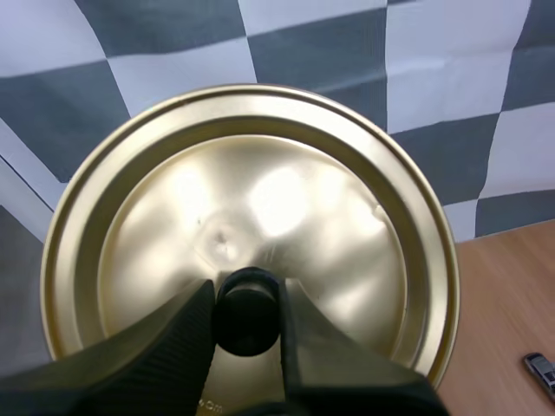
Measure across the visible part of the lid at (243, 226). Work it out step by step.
True span ≈ 16.4 cm
Edge pixels: (55, 213), (452, 242)
Span in pixels = √((452 − 55)² + (242 − 213)²) = 398 px
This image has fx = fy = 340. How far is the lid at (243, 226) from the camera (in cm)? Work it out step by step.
Depth = focal length × true span ÷ span in pixels = 340 × 16.4 ÷ 398 = 14.0 cm
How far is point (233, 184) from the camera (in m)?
0.15
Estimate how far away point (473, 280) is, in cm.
53.8
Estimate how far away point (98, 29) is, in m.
0.34
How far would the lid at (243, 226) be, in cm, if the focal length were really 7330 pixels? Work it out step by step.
Depth = focal length × true span ÷ span in pixels = 7330 × 16.4 ÷ 398 = 302.0 cm
